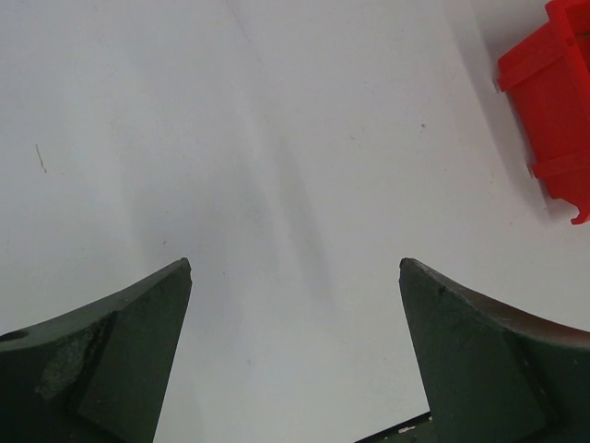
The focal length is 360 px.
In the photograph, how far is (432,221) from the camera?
0.334m

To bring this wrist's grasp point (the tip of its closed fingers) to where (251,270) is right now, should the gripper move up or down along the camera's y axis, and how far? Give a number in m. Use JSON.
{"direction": "down", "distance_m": 0.022}

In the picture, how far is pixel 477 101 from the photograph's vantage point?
347 millimetres

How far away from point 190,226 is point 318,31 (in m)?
0.214

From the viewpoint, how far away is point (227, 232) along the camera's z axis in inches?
12.28

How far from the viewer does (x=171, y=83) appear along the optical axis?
0.315m

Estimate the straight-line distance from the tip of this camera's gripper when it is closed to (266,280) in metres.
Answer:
0.168

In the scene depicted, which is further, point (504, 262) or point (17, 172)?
point (504, 262)

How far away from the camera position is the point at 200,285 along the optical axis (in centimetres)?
30.6

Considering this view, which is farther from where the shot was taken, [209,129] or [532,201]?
[532,201]

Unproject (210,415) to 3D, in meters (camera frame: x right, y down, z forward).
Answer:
(-0.073, 0.160, 0.300)

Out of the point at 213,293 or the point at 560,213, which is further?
the point at 560,213

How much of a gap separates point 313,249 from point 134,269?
0.154 metres

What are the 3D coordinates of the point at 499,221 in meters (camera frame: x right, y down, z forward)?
(0.192, -0.002, 0.342)

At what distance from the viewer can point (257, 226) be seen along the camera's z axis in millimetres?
315

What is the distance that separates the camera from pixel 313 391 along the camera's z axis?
31.1 centimetres

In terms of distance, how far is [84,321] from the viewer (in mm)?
84

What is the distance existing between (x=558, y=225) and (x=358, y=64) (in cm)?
25.0

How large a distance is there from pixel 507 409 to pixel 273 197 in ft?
0.854

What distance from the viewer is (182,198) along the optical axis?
1.014 feet

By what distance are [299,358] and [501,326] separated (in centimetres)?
25.5

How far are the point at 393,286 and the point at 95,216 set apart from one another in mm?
265

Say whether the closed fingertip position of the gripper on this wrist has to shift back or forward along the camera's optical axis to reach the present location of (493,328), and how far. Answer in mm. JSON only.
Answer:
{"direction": "back", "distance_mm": 70}

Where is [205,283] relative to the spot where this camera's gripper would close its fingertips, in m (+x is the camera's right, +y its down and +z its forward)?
(-0.077, 0.033, 0.157)

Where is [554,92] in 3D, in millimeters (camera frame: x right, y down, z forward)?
(215, -110, 298)
